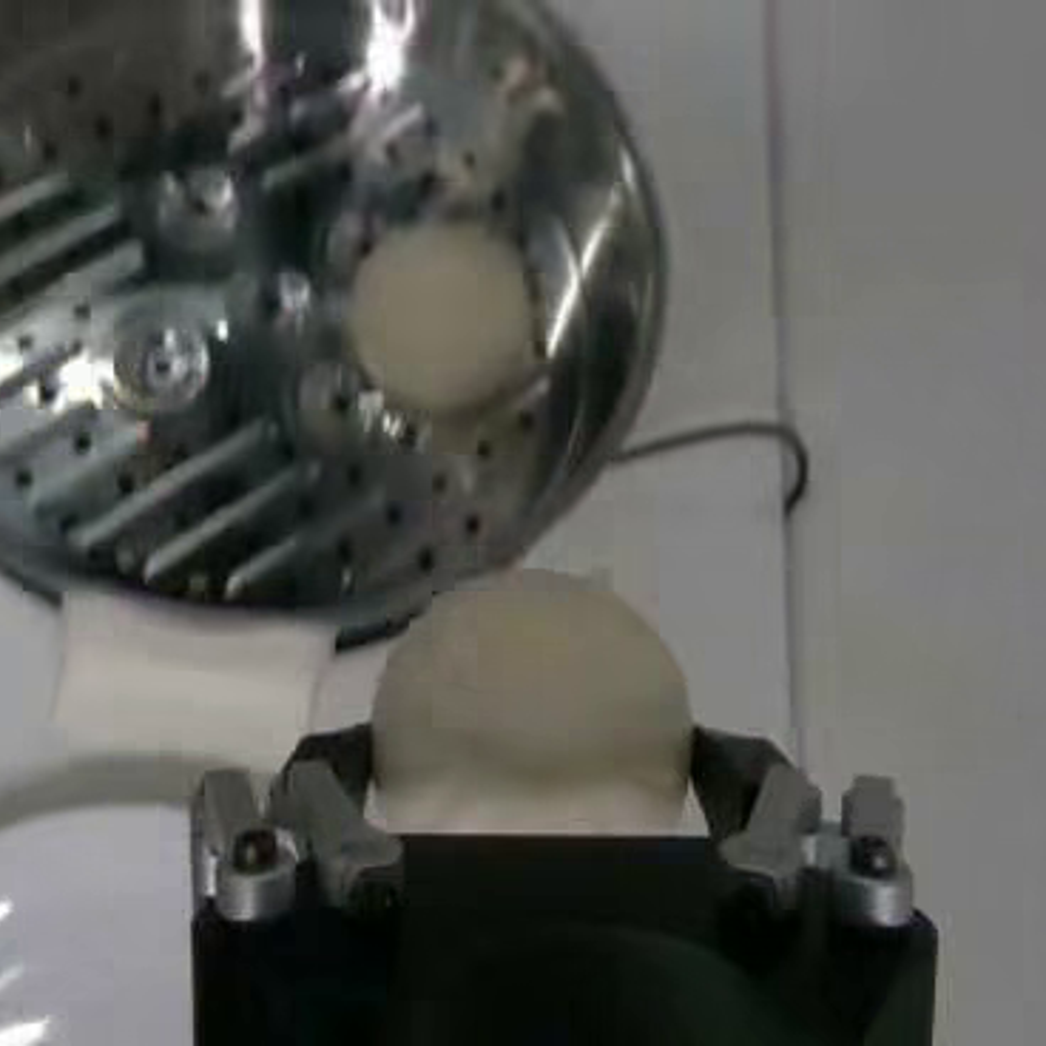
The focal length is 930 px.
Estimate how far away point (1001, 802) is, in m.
0.570
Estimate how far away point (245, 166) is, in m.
0.403
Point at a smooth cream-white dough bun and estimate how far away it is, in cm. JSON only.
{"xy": [441, 305], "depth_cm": 35.9}
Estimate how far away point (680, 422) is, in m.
0.590
